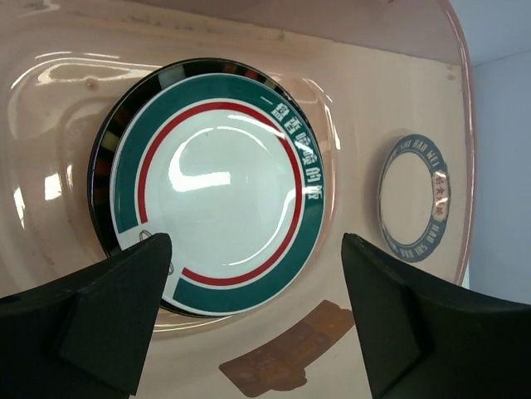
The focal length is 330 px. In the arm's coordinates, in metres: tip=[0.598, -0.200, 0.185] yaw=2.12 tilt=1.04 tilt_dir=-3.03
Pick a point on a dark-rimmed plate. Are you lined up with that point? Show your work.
Dark-rimmed plate: at (106, 149)
Where the gripper would land, going straight down: (166, 226)
Gap right in the image ≈ -0.045 m
Gap up in the image ≈ 0.055 m
Image right, in the arm's axes = (cos(yaw), sin(yaw)) = (cos(2.12), sin(2.12)) = (-0.522, 0.853)
Image up, in the arm's axes = (-sin(yaw), cos(yaw)) = (-0.853, -0.522)
Move = gap right · image right + gap up · image up = -0.045 · (-0.522, 0.853) + 0.055 · (-0.853, -0.522) = (-0.023, -0.067) m
Goal = tip + move = (0.598, -0.200) + (-0.023, -0.067) = (0.575, -0.267) m
Length of the move = √((-0.023)² + (-0.067)²) = 0.071 m
Lined up (within 0.02 m)? 0.071 ≥ 0.02, so no
